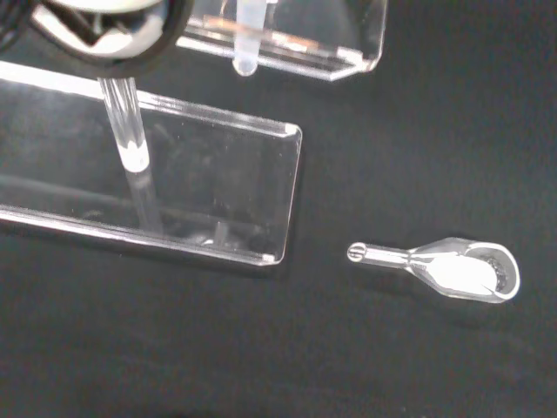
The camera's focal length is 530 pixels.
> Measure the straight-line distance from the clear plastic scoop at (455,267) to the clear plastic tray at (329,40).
21.6 cm.
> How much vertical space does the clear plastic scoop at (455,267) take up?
1.9 cm.
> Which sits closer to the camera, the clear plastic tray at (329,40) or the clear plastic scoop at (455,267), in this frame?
The clear plastic tray.
